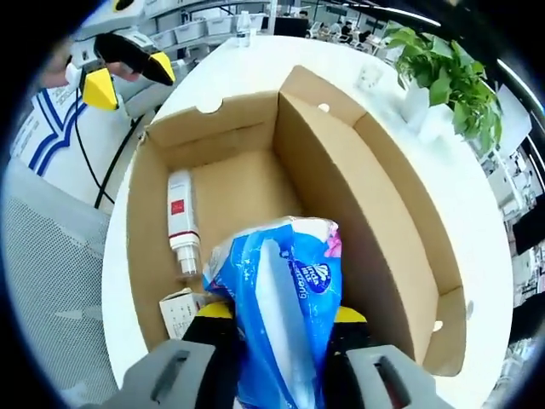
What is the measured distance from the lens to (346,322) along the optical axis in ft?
0.248

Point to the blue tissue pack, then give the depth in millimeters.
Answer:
(285,299), 71 millimeters

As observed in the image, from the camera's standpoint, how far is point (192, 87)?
32.0 centimetres

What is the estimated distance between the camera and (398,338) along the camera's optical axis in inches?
3.42

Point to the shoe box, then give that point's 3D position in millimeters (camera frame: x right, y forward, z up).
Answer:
(366, 213), at (57, 111, 3)

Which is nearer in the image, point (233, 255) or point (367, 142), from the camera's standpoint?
point (233, 255)

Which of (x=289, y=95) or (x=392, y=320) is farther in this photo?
(x=289, y=95)

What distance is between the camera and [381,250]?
3.96 inches

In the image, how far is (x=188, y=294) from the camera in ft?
0.331

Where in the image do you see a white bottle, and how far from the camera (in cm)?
(182, 230), 15.1 cm

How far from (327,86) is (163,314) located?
28.0 centimetres

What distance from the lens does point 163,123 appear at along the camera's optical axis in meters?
0.137

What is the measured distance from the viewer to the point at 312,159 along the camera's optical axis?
15.1 cm

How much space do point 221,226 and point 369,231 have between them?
0.143 meters

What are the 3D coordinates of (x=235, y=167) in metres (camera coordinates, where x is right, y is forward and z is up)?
(-0.057, 0.218, 0.065)

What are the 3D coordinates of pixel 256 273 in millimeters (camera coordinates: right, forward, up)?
(-10, 76, -24)

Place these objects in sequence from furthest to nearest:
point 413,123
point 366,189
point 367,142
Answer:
point 413,123, point 367,142, point 366,189

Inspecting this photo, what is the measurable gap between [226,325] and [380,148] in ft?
0.906

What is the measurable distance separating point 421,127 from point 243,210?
48.2cm

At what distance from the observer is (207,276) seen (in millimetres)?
92

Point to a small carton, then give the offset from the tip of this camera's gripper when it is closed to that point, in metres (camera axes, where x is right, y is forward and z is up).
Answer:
(177, 313), offset (-0.079, -0.035, -0.007)
